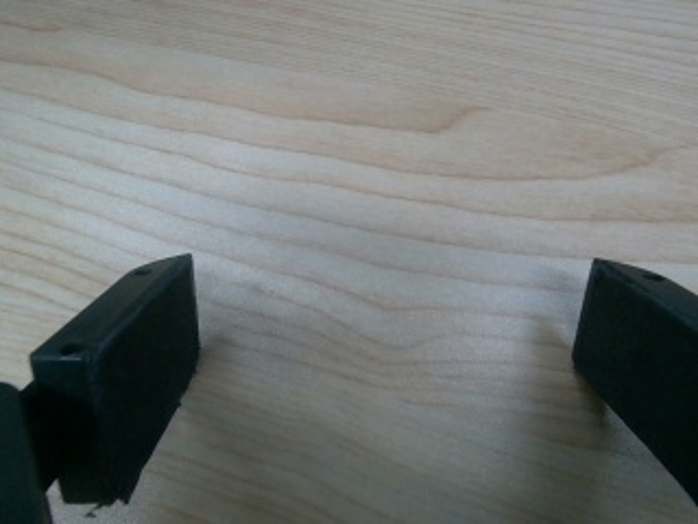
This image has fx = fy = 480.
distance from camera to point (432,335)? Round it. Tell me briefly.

Somewhere near 10 centimetres.

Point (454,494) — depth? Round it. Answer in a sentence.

It's roughly 9 centimetres from the lens.

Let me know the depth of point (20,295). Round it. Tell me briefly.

11 centimetres from the camera.

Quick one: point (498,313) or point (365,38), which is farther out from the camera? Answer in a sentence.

I think point (365,38).

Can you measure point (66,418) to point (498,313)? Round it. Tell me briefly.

Around 8 centimetres, point to point.

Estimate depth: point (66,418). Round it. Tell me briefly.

6 centimetres or so.

